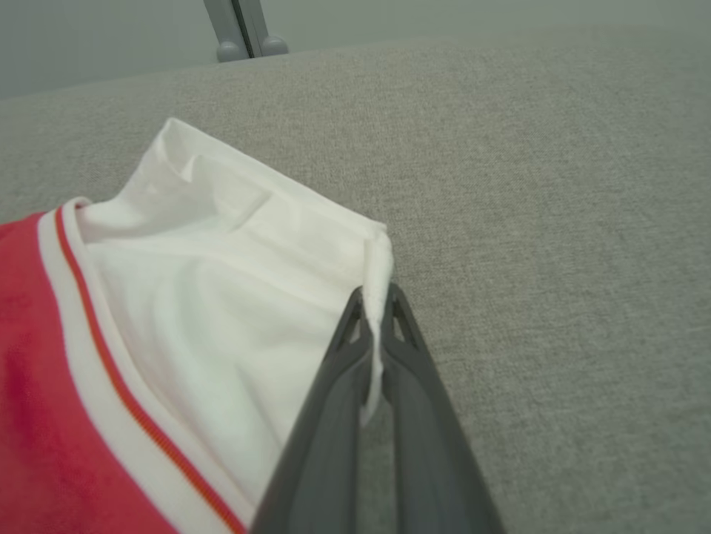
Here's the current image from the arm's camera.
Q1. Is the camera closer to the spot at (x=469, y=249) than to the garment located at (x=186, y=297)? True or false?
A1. False

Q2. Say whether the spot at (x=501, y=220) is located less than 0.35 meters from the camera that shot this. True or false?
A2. True

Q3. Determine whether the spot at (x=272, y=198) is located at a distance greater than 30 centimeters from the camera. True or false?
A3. False

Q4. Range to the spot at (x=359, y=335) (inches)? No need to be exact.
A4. 3 inches

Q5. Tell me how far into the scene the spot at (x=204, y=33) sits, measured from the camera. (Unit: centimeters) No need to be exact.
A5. 55 centimeters

